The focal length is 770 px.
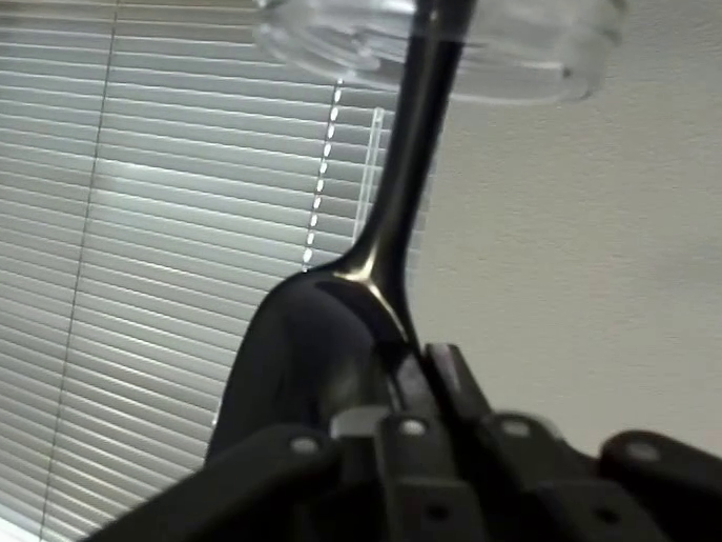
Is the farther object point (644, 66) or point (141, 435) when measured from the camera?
point (141, 435)

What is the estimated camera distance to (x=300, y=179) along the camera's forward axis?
960 mm

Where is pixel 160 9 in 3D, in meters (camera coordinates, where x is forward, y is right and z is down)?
(1.041, -0.273, -0.353)

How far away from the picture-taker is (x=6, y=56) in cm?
116.4

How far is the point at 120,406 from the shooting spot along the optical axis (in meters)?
1.11

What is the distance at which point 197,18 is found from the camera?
1.02 m

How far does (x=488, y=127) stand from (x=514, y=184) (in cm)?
6.5

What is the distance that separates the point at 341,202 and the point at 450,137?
6.53 inches

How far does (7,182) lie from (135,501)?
53.7 cm

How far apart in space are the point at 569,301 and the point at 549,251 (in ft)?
0.18

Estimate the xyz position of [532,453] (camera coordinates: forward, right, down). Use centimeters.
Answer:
(12.2, 2.6, 2.8)

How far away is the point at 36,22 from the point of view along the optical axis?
1.14 meters

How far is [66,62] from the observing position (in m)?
1.12

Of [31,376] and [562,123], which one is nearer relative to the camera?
[562,123]

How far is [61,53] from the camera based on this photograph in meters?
1.12

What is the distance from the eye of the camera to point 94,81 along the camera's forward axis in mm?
1098

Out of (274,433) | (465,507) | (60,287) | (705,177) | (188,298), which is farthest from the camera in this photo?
(60,287)

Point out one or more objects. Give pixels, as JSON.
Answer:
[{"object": "spatula", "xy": [423, 136]}]
